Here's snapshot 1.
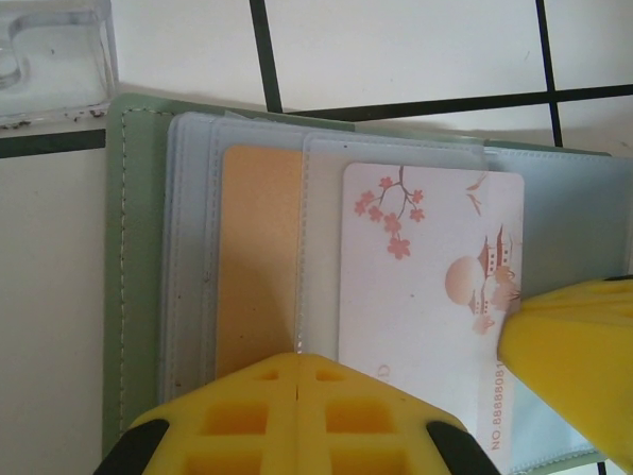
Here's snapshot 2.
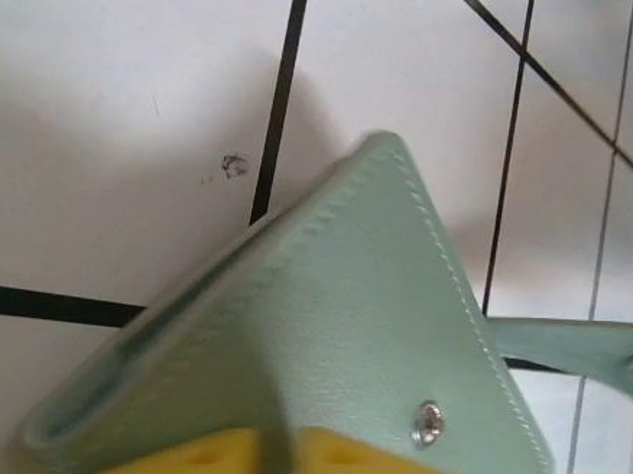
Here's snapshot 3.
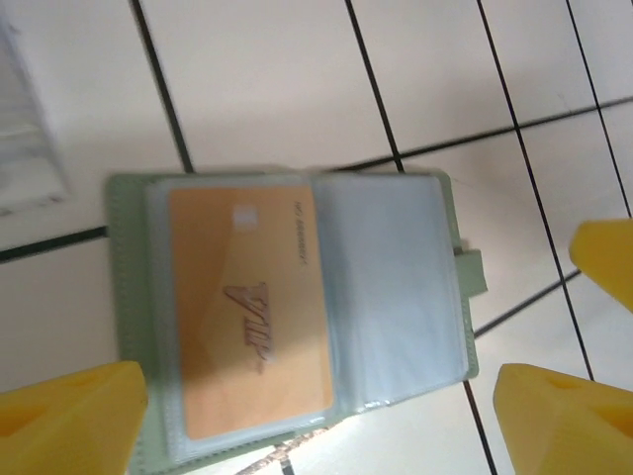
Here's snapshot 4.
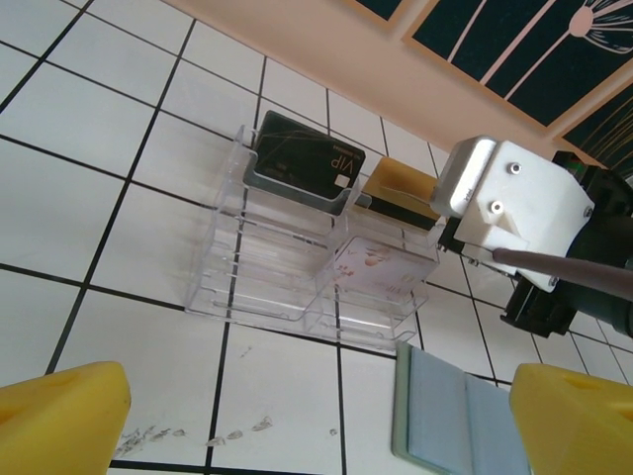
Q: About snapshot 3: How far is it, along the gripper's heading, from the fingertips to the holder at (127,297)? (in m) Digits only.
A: 0.039
